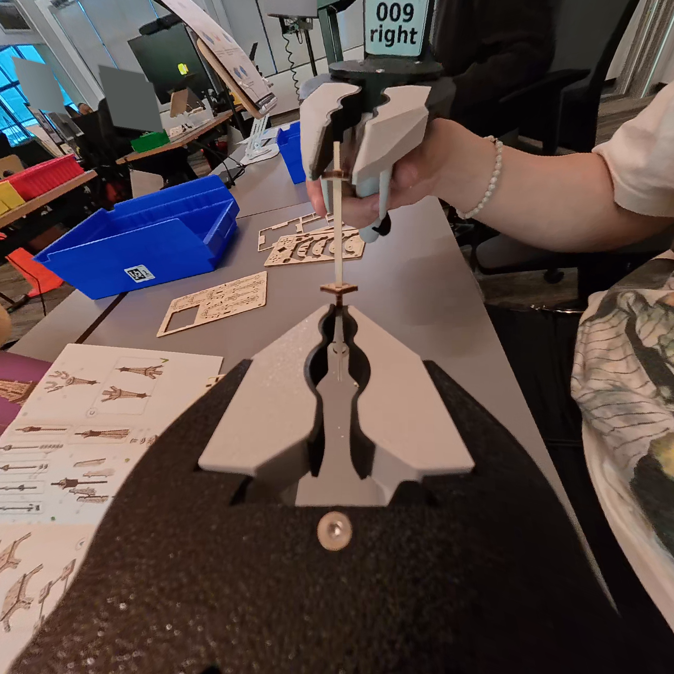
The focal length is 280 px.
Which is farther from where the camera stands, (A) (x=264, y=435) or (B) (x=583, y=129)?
(B) (x=583, y=129)

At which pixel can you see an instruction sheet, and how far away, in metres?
(91,419), 0.269 metres

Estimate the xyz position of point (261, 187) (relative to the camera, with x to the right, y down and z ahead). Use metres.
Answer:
(-0.212, -0.420, 0.797)

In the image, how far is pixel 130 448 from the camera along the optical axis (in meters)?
0.25

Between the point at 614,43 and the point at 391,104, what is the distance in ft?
3.87

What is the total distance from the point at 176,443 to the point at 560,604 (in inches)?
3.09

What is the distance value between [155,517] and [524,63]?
1164 millimetres

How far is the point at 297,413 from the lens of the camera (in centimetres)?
7.7

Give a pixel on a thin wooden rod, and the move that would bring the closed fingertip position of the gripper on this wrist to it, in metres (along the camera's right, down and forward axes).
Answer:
(338, 237), offset (0.001, -0.033, -0.019)

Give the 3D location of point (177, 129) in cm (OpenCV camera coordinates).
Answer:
(-168.8, -219.6, 299.1)

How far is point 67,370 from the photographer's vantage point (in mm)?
294

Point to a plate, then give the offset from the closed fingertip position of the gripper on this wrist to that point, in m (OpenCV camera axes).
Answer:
(332,174), offset (-0.002, -0.056, -0.029)

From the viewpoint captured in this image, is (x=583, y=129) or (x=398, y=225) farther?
(x=583, y=129)

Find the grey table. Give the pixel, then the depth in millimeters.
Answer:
(401, 291), 346 millimeters

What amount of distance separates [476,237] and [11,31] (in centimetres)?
856.5

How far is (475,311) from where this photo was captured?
0.969 ft

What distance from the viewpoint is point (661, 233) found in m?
0.30

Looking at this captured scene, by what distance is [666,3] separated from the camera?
2099mm

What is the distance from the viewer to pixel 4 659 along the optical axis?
0.18 meters

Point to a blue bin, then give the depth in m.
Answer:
[146, 237], 0.448 m

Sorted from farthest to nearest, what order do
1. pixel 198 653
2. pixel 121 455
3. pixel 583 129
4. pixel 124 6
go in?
pixel 124 6, pixel 583 129, pixel 121 455, pixel 198 653

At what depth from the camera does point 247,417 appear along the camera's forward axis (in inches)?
2.99
